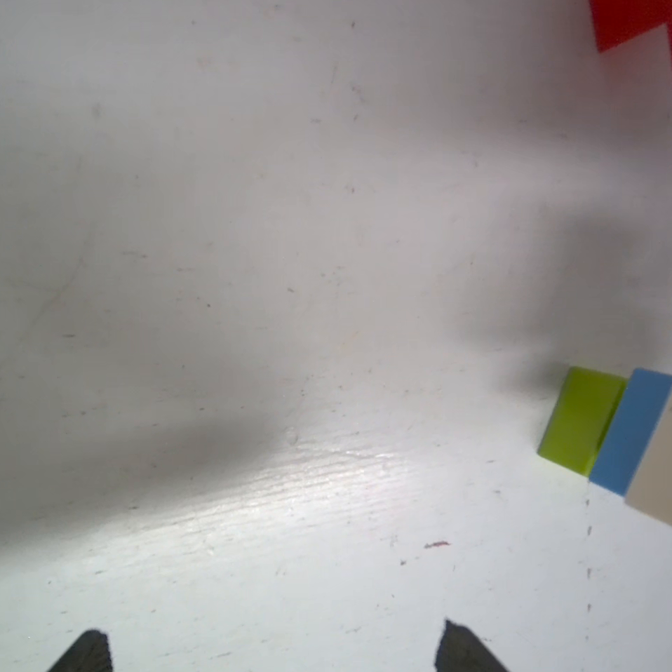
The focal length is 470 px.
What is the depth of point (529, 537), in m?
0.174
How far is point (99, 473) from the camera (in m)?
0.123
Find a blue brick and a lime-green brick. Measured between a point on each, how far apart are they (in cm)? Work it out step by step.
Blue brick: pixel (638, 414), depth ≈ 13.5 cm
Lime-green brick: pixel (591, 390), depth ≈ 15.2 cm
Difference in the image plane ≈ 0.7 cm
Depth difference = 15.2 - 13.5 = 1.7 cm
Total distance = sqrt(difference in the image plane^2 + depth difference^2) = sqrt(0.7^2 + 1.7^2) = 1.8 cm
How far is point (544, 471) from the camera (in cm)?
16.8
